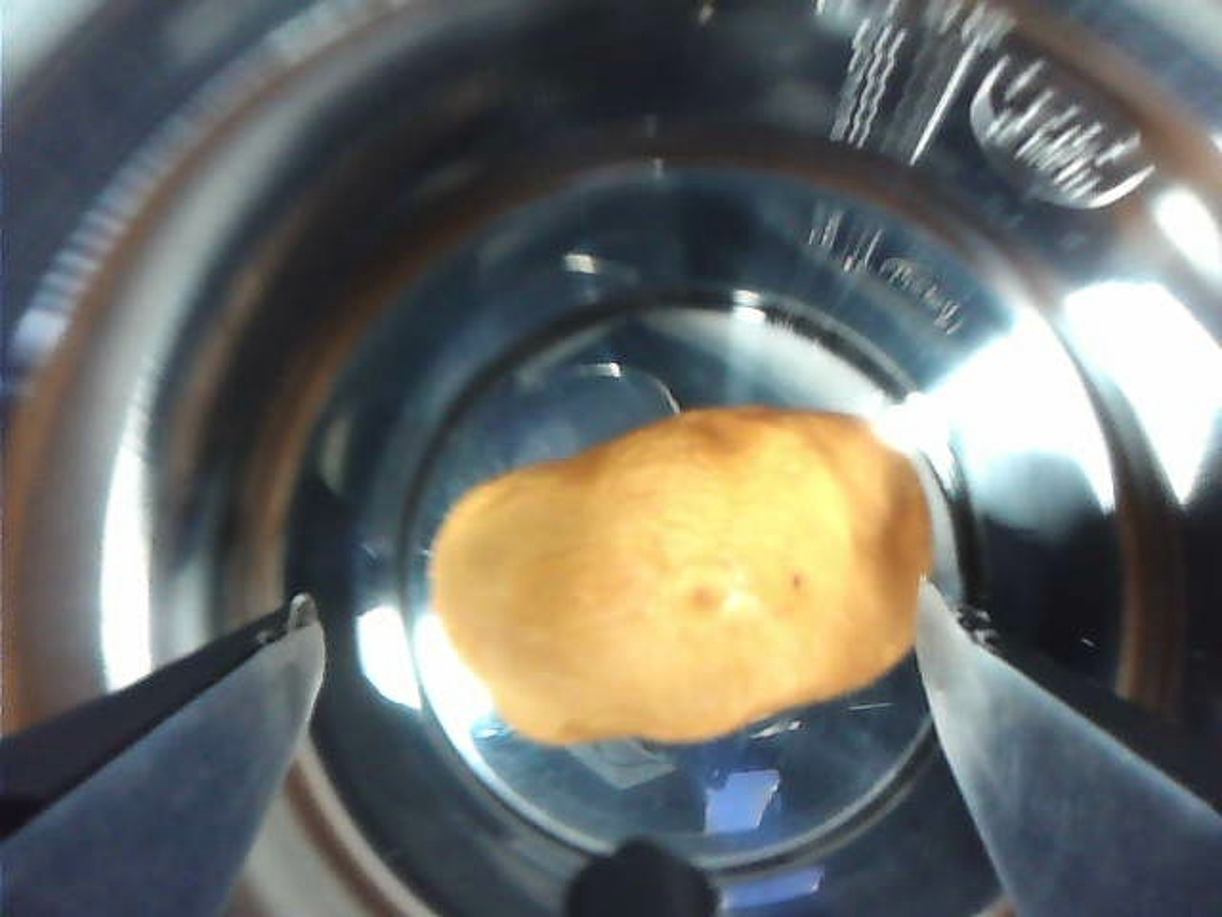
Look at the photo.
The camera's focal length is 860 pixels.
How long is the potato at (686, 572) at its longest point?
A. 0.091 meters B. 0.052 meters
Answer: A.
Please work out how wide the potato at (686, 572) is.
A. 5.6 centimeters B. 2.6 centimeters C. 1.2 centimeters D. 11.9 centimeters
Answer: A.
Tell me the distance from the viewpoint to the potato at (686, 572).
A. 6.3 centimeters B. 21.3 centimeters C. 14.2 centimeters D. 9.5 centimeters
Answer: C.
